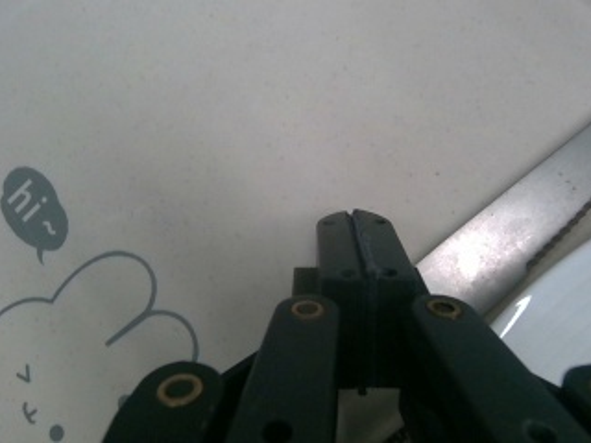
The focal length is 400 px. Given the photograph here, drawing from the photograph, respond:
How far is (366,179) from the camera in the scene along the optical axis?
115 millimetres

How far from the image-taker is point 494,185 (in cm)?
11.0

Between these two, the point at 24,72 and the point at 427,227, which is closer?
the point at 427,227

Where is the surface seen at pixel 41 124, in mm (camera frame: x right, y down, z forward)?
(-82, -31, 133)

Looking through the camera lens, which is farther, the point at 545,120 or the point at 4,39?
the point at 4,39

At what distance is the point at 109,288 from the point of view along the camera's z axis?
4.74 inches

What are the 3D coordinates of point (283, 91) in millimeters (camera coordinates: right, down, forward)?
(-3, -40, 123)

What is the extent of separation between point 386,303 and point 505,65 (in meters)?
0.09

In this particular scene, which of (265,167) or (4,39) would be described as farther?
(4,39)

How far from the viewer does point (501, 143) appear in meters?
0.11

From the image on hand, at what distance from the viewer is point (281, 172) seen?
119 millimetres

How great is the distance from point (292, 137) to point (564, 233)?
0.262 feet

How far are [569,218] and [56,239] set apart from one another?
14.9 cm

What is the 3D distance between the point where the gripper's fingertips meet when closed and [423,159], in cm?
3.5

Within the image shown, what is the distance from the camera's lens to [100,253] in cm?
12.3

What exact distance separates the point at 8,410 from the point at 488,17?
0.18 m

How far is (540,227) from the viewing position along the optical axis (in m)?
0.10

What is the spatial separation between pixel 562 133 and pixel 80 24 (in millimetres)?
155

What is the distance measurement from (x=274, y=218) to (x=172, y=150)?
1.52 inches

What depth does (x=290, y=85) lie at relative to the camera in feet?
0.40

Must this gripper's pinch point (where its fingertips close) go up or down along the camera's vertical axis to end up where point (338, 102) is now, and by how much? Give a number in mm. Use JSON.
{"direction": "up", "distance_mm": 44}

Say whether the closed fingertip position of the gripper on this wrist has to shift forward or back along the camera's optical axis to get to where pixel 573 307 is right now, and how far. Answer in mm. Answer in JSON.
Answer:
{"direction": "back", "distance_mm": 37}

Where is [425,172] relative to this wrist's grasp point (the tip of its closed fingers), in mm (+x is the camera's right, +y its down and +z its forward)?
(23, -22, 1)

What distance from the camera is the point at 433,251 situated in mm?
108

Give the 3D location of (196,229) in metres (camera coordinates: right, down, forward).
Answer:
(-0.029, 0.002, 0.119)
